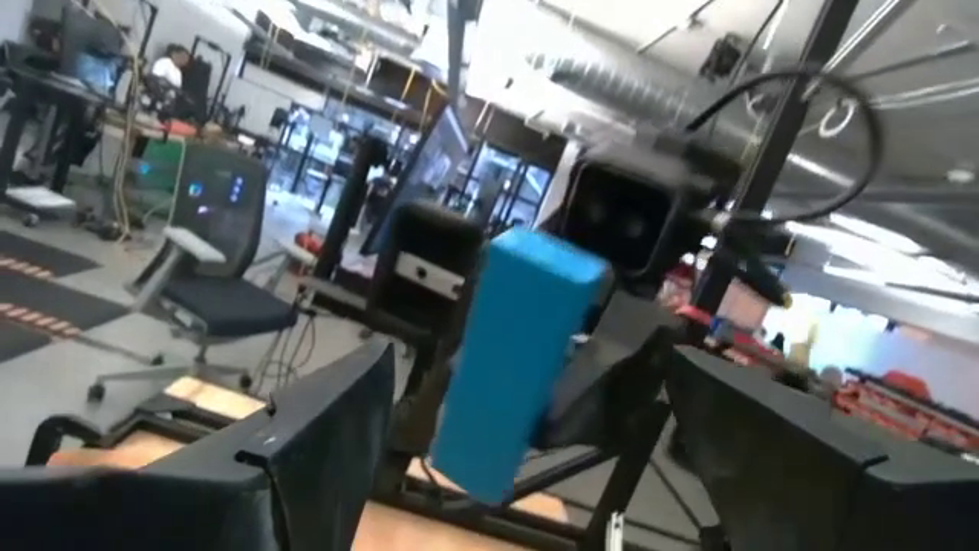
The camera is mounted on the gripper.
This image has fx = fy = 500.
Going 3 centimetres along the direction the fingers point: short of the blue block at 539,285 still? no
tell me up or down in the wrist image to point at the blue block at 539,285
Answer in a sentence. Go up to aim at the blue block at 539,285.
